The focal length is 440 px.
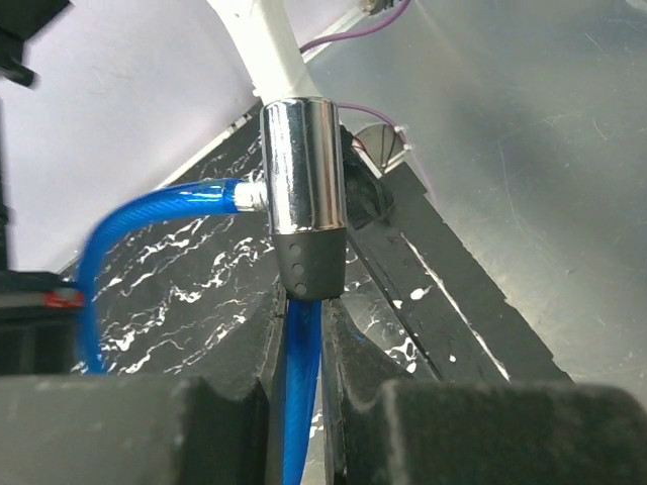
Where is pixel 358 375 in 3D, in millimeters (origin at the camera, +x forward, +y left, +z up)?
(78, -6, -24)

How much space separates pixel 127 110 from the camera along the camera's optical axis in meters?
0.740

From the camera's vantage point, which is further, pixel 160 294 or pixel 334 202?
pixel 160 294

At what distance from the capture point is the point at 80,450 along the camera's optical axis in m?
0.030

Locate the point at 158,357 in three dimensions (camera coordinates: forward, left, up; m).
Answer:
(0.694, 0.267, -0.185)

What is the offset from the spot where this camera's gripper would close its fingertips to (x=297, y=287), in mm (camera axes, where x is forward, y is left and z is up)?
(-18, 1, 6)

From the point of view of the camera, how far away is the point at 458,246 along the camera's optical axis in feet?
1.868

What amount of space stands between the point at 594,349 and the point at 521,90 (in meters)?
0.356

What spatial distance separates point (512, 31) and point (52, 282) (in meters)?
0.690

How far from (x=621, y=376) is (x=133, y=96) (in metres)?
0.784

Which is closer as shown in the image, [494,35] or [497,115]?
[497,115]

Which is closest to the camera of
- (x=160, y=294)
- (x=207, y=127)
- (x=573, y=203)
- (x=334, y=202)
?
(x=334, y=202)

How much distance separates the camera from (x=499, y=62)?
64.3 centimetres

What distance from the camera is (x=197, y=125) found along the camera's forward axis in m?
0.827

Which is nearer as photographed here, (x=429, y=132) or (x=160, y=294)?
(x=429, y=132)

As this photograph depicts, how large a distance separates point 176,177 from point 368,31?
1.448 ft

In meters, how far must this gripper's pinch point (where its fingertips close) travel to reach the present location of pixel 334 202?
0.038

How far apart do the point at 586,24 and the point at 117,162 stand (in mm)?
790

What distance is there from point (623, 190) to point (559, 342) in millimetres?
195

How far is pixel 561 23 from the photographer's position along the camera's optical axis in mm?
627

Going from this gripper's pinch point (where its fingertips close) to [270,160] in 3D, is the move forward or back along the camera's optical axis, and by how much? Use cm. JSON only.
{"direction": "back", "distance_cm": 2.0}

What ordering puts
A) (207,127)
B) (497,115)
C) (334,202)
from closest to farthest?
(334,202), (497,115), (207,127)

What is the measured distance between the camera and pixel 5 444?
0.030 m

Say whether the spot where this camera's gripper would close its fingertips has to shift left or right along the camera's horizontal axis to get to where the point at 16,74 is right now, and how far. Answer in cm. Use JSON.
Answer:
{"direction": "left", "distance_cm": 15.2}

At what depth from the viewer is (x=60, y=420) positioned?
31 millimetres

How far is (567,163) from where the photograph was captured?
553 millimetres

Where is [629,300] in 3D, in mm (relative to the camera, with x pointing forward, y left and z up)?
(474, -329, -63)
